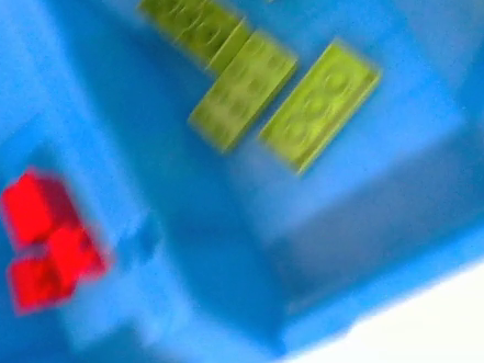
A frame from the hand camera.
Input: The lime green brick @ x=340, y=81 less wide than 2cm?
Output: No
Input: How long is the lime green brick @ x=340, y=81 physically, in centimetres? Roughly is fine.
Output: 6cm
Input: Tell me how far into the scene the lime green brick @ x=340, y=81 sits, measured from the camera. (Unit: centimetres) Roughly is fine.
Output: 23cm
